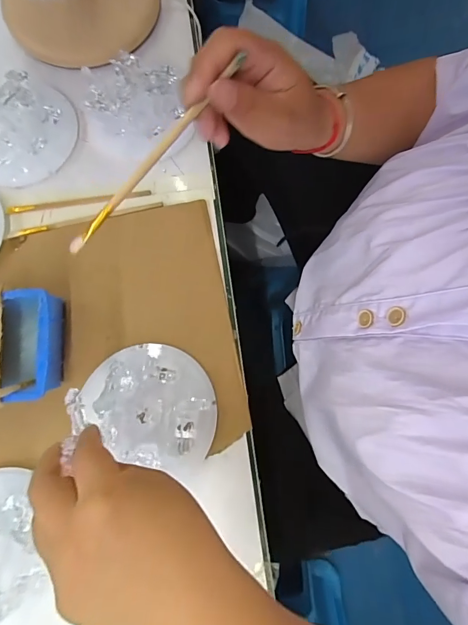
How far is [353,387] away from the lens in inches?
10.92

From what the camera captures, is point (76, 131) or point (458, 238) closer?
point (458, 238)

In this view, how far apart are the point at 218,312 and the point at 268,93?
0.237 m

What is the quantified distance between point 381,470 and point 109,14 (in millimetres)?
519

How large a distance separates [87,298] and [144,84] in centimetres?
22.2

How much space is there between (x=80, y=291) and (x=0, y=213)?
13.4 cm

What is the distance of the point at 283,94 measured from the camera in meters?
0.225

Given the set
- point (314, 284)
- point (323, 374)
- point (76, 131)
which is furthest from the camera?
point (76, 131)

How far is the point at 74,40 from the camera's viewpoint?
0.398 metres

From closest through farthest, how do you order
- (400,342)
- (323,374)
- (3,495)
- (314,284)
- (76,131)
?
(400,342) < (323,374) < (314,284) < (3,495) < (76,131)

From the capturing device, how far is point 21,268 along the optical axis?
1.359 ft

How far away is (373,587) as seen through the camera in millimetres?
861

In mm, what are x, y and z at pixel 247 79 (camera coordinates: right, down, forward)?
(8, -149, 219)

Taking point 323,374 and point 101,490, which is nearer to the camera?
point 101,490

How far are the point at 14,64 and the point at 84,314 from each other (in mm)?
367

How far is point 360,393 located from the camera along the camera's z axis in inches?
10.59

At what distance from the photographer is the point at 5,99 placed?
345 mm

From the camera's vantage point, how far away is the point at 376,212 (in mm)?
276

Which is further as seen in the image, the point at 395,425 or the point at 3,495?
the point at 3,495

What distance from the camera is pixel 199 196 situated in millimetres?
422

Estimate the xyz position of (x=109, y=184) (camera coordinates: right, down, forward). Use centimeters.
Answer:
(-14.8, -15.5, 43.8)

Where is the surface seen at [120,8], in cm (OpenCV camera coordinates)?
(-13.4, -35.5, 39.1)

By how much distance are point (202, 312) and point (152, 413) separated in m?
0.105
